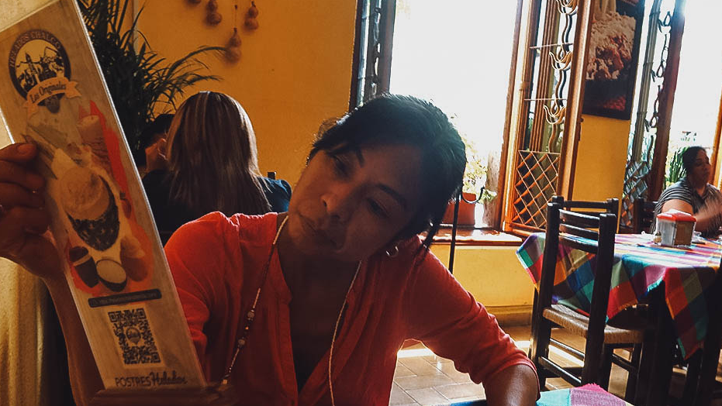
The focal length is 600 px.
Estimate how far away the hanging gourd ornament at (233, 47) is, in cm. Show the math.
Edge pixels: (234, 27), (234, 64)
Real size ~ 23.6 cm
Size in the image = 64 - 27 = 37 px
Distance = focal length * real size / size in the image = 600 * 23.6 / 37 = 382.7 cm
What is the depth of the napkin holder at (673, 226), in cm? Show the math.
Edge pixels: (655, 227), (695, 227)
Real size ~ 21.7 cm
Size in the image = 695 - 655 = 40 px
Distance = focal length * real size / size in the image = 600 * 21.7 / 40 = 325.5 cm
